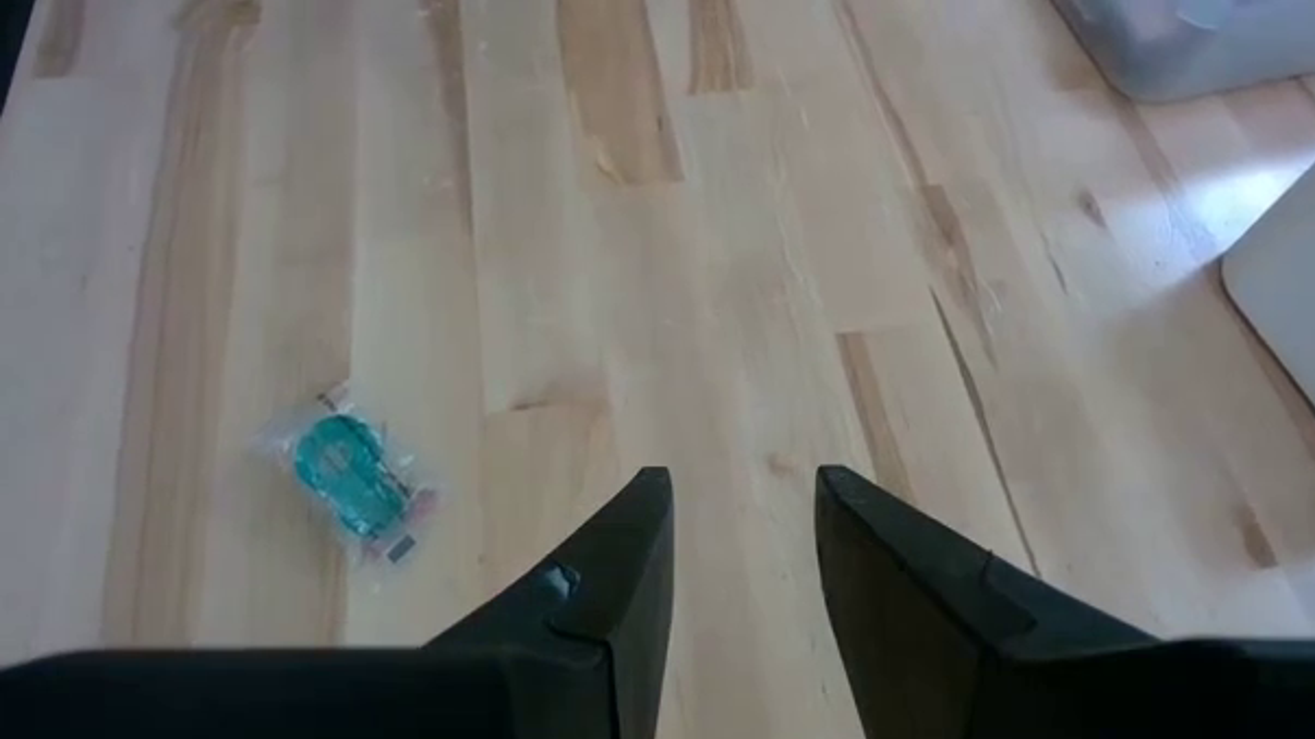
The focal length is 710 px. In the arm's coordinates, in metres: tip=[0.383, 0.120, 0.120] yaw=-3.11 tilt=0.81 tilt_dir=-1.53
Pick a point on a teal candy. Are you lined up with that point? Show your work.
Teal candy: pixel (347, 469)
Where the gripper would land if lowered straight down: (729, 621)
Gap right in the picture ≈ -0.122 m
Gap up in the picture ≈ 0.043 m
Picture right, in the arm's axes = (cos(yaw), sin(yaw)) = (cos(-3.11), sin(-3.11)) = (-1.000, -0.032)
Picture up, in the arm's axes = (-sin(yaw), cos(yaw)) = (0.032, -1.000)
Move = gap right × picture right + gap up × picture up = -0.122 × (-1.000, -0.032) + 0.043 × (0.032, -1.000) = (0.123, -0.039) m
Target = tip + move = (0.383, 0.120) + (0.123, -0.039) = (0.506, 0.081) m
Distance to move = √(0.123² + (-0.039)²) = 0.129 m
Lined up (within 0.02 m)? 0.129 ≥ 0.02, so no
